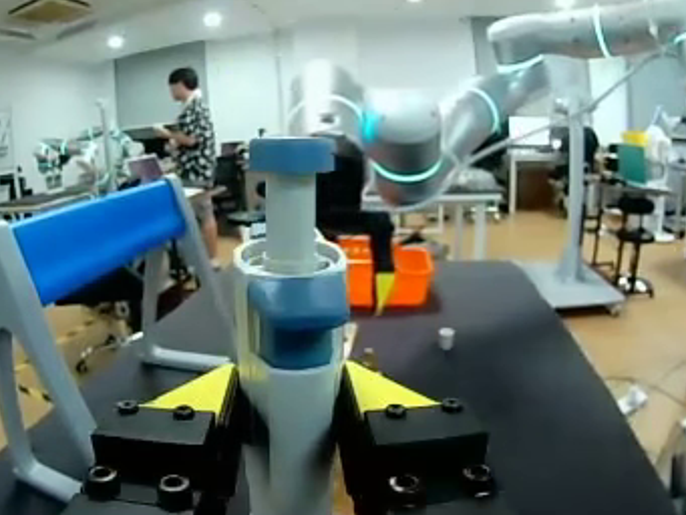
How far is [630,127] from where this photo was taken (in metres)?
5.007

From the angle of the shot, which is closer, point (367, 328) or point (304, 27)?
point (367, 328)

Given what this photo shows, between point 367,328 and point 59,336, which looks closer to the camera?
point 367,328

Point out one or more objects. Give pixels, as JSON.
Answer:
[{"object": "pipette", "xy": [290, 278]}]

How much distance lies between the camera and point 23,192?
405.8 centimetres

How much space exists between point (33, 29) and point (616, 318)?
5.935 m

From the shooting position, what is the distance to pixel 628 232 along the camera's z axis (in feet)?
7.936

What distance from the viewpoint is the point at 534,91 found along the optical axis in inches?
28.38

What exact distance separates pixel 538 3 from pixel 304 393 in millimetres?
5565

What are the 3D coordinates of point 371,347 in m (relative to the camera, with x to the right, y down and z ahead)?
(0.044, 0.134, 0.632)

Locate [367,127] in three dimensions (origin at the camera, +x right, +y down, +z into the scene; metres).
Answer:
(0.034, -0.170, 0.547)

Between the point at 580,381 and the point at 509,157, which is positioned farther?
the point at 509,157

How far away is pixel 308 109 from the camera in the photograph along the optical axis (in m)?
0.501

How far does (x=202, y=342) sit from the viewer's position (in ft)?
2.104

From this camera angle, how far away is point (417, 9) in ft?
14.972

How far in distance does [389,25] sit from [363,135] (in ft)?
17.347

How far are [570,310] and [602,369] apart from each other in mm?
659

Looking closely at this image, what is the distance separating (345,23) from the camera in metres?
4.910
